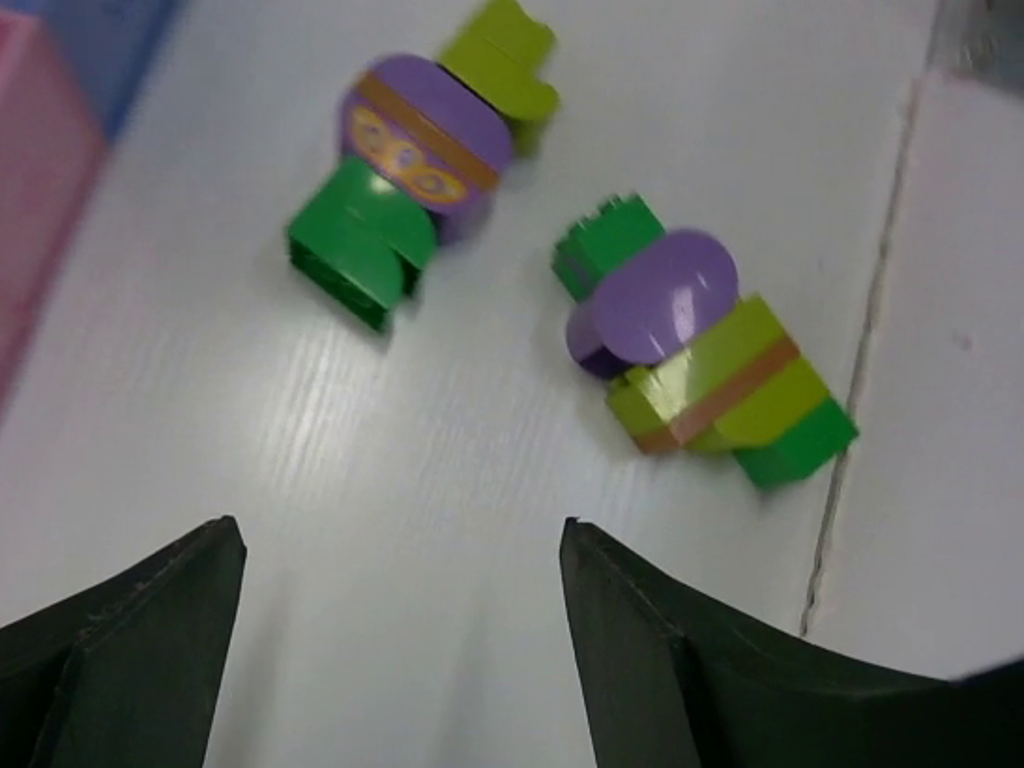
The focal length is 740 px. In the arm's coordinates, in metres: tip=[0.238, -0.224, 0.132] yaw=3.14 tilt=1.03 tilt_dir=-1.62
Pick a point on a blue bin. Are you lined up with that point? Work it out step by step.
Blue bin: pixel (111, 38)
Spot straight below the gripper: (385, 553)
Gap right in the image ≈ -0.097 m
Gap up in the image ≈ 0.177 m
Image right, in the arm's axes = (cos(yaw), sin(yaw)) = (cos(3.14), sin(3.14)) = (-1.000, 0.002)
Image up, in the arm's axes = (-sin(yaw), cos(yaw)) = (-0.002, -1.000)
Move = gap right * image right + gap up * image up = -0.097 * (-1.000, 0.002) + 0.177 * (-0.002, -1.000) = (0.097, -0.177) m
Target = tip + move = (0.238, -0.224) + (0.097, -0.177) = (0.335, -0.401) m
Distance to move = sqrt(0.097^2 + (-0.177)^2) = 0.202 m
Lined up (within 0.02 m)? 0.202 >= 0.02, so no
